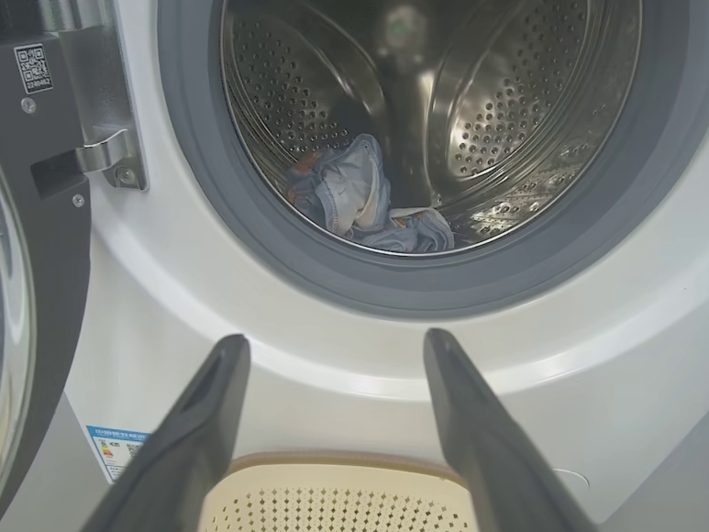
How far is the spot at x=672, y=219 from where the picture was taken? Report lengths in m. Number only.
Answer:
0.289
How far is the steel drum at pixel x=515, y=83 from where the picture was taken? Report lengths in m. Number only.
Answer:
0.526
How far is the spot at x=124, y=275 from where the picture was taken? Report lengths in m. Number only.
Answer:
0.302
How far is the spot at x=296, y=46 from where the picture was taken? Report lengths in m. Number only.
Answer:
0.501
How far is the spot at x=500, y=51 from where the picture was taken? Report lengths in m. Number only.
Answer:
0.520
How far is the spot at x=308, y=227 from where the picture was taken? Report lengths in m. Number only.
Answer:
0.364
